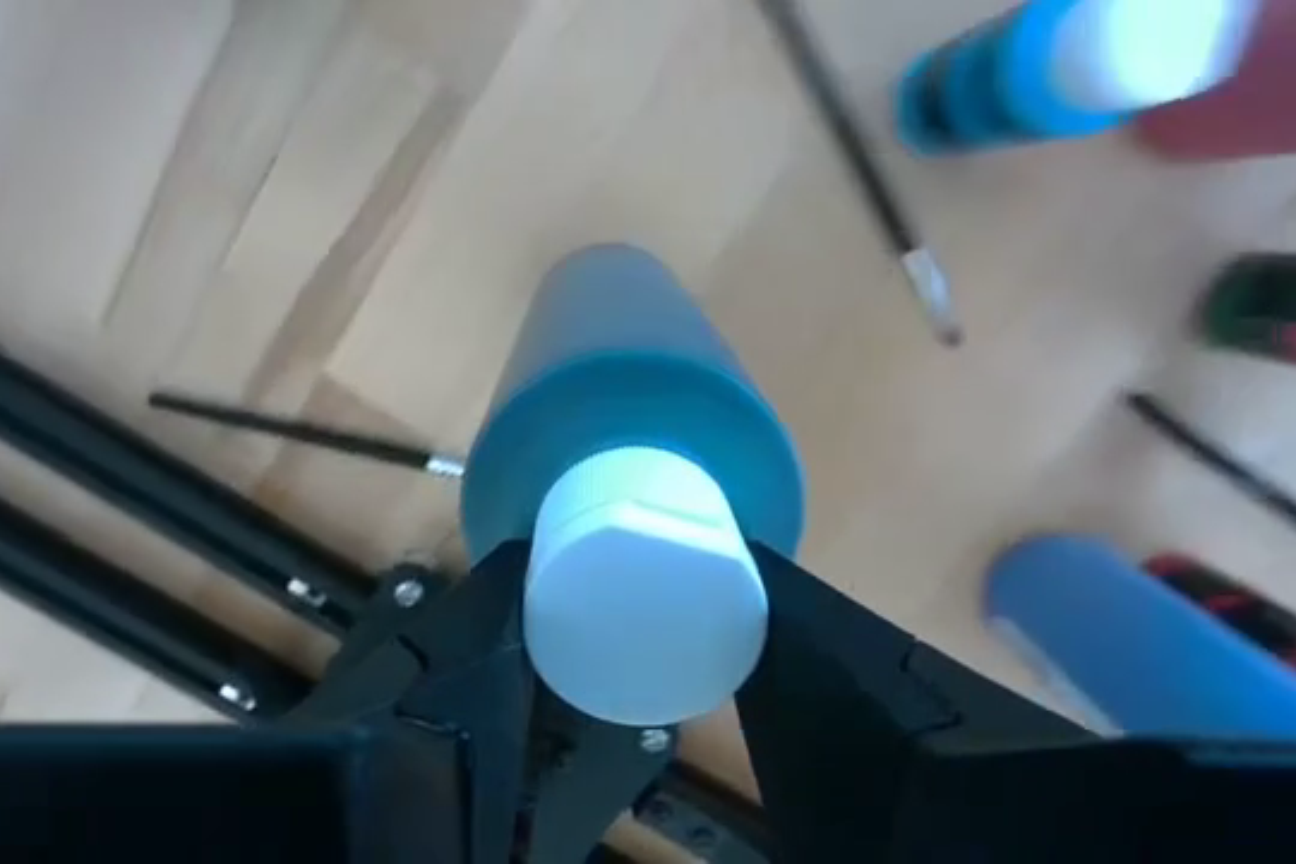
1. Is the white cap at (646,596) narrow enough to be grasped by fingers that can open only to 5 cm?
yes
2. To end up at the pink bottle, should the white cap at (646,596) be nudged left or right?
right
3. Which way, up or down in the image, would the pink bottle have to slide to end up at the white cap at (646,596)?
down
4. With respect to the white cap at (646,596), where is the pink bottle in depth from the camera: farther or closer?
farther
